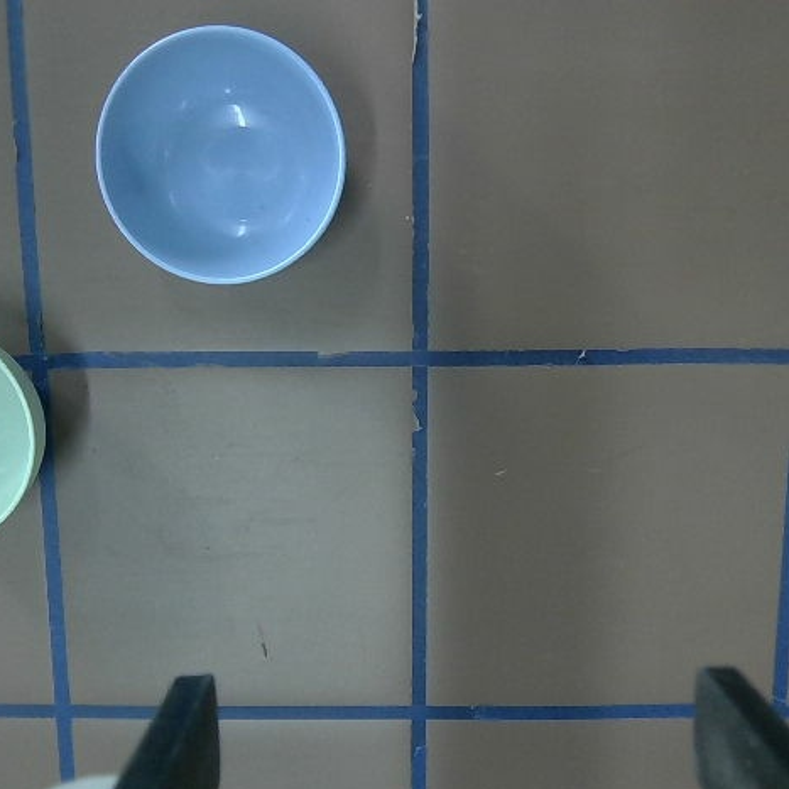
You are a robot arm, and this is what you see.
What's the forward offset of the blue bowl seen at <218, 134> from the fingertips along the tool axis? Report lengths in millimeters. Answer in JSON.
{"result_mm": 322}

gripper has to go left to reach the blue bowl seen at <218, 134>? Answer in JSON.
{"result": true}

